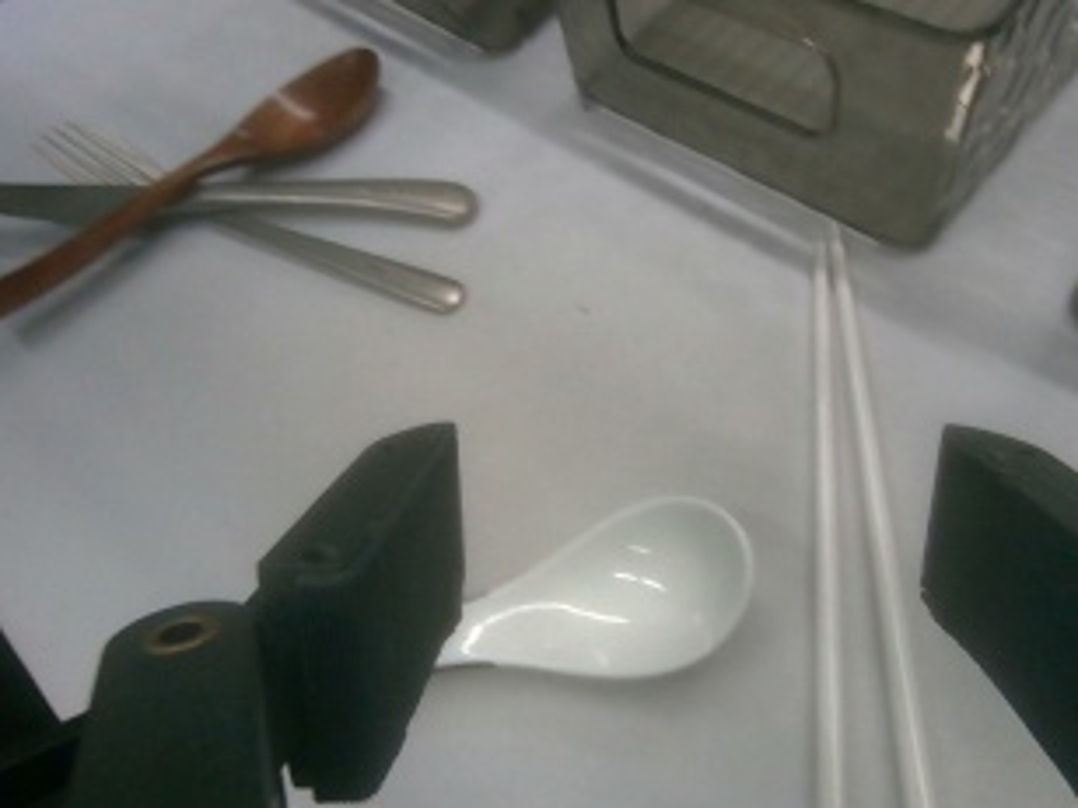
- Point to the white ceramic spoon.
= (621, 592)
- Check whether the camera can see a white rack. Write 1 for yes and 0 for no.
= 0
